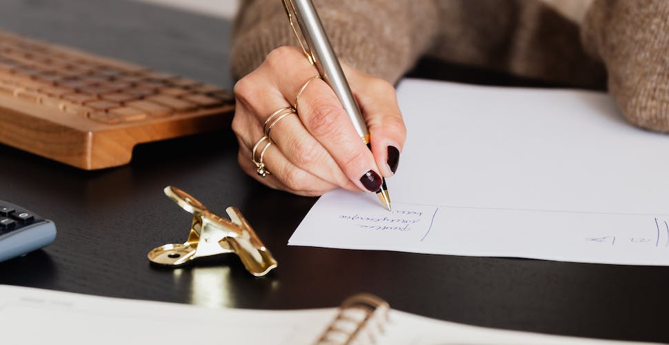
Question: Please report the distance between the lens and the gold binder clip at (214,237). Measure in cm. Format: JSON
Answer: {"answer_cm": 51.3}

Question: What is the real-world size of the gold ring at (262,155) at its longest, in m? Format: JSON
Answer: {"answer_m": 0.020}

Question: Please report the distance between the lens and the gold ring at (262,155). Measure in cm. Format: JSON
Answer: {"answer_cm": 59.5}

